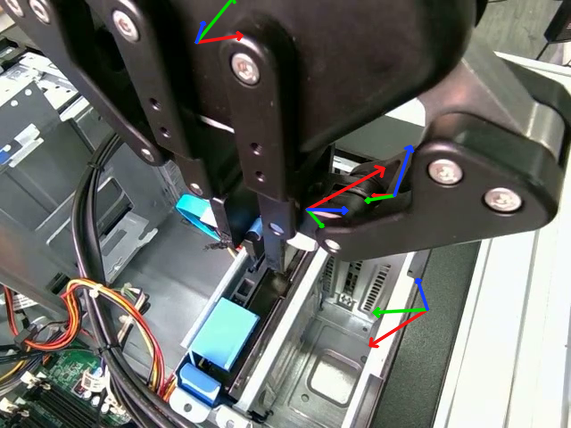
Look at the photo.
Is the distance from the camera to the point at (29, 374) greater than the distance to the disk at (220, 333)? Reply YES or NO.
YES
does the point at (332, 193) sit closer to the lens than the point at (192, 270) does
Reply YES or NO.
YES
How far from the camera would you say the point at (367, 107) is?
0.067 meters
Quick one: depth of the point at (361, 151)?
0.187 meters
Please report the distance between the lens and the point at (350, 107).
0.069 meters
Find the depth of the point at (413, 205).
0.081 meters
